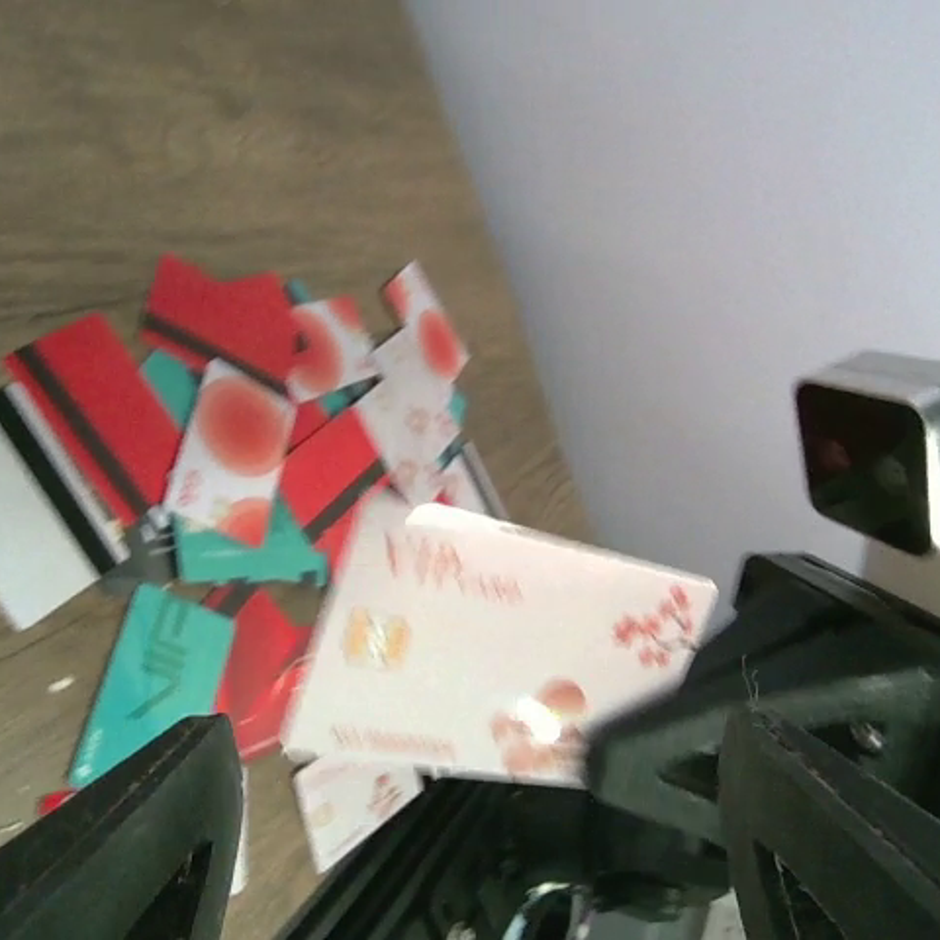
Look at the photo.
(1) Starting above the white card @ (226, 474), does the gripper need to move right in the image to reach the red card @ (83, 380)?
A) yes
B) no
Solution: B
(2) If the arm on the image's left takes whichever of the two is further left, which does it take, the white card @ (226, 474) or the red card @ (83, 380)?
A) the red card
B) the white card
Solution: A
